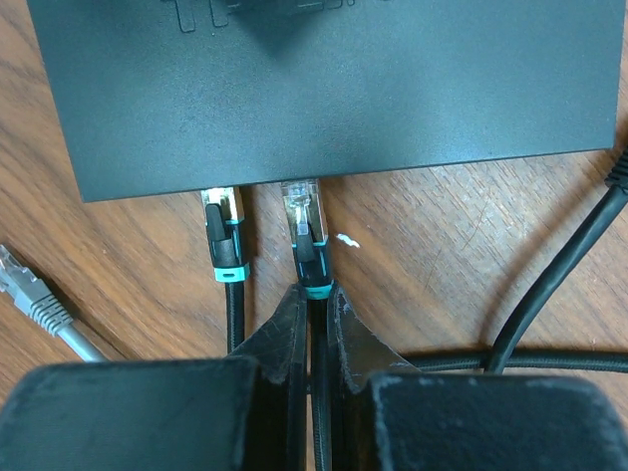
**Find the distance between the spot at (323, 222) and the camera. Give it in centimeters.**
13.3

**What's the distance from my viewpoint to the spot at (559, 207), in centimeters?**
13.2

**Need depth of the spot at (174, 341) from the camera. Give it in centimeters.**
16.7

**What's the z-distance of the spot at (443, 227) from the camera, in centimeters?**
13.9

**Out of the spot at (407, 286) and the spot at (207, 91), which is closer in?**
spot at (207, 91)

